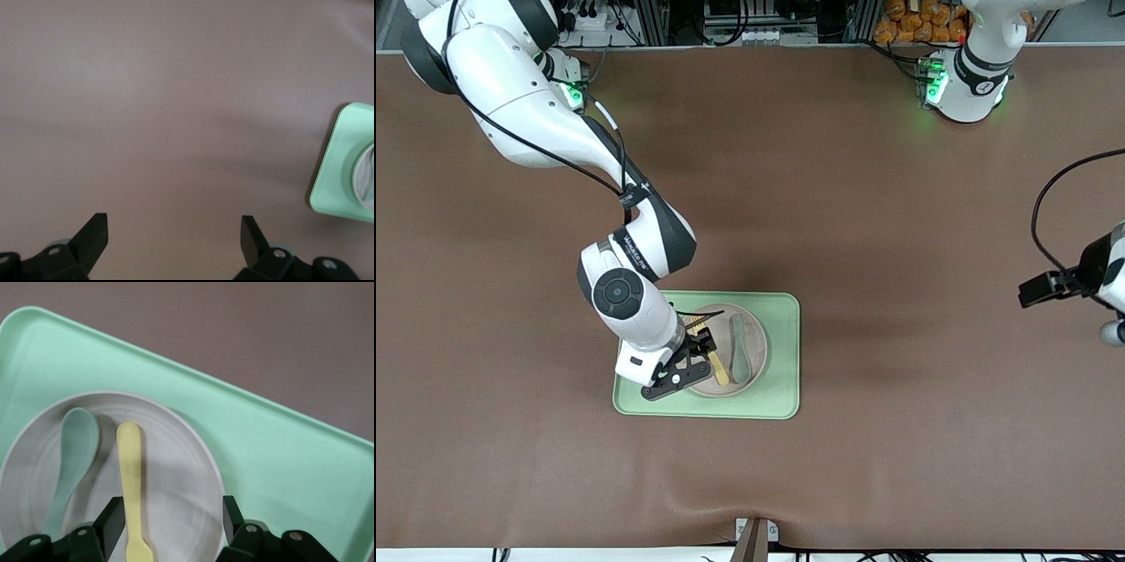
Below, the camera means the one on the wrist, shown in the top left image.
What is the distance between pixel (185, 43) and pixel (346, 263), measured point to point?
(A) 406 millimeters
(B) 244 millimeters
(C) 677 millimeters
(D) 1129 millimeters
C
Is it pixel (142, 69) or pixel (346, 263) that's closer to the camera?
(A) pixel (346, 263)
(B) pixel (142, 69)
B
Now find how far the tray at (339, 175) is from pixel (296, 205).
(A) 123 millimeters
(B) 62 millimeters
A
